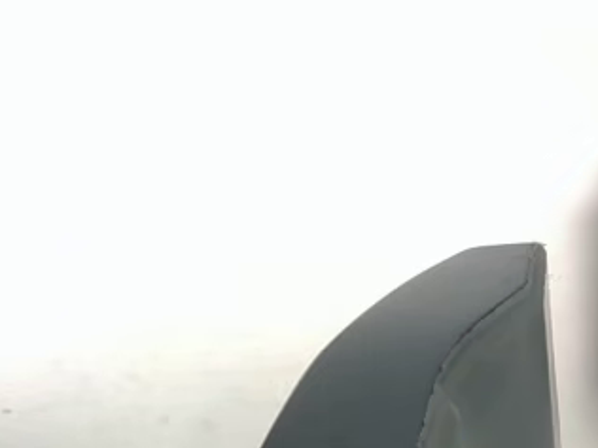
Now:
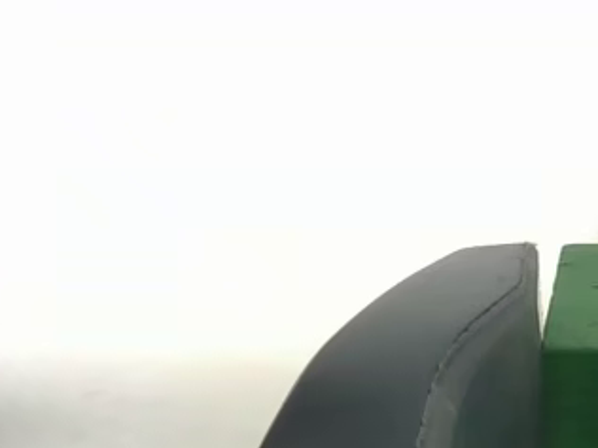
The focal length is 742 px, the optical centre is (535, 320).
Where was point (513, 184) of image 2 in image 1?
[344, 24]
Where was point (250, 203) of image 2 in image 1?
[58, 128]
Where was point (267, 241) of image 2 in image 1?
[91, 172]
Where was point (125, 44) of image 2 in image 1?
out of view
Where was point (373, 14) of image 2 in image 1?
out of view
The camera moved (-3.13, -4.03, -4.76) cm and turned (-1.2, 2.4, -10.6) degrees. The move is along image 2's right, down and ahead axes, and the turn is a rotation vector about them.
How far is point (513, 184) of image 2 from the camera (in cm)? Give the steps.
In image 1: (344, 24)
Lens distortion: small
Corrected for the turn = (344, 24) rotated by (1.2, -2.4, 10.6) degrees = (369, -31)
Disparity in y = -31 - 184 = -215 px
Pixels from centre = -31 - 320 = -351 px
Depth = (focal length * move down - pixels from centre * move ahead) / disparity = (742 * (-4.03) - (-351) * (-4.76)) / (-215) = (-2990.26 - 1670.76) / (-215) = -4661.02 / (-215) = 21.7 cm
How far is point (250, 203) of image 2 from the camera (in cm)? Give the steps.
In image 1: (58, 128)
Lens distortion: too large to triangulate
Depth ~ 23.3 cm
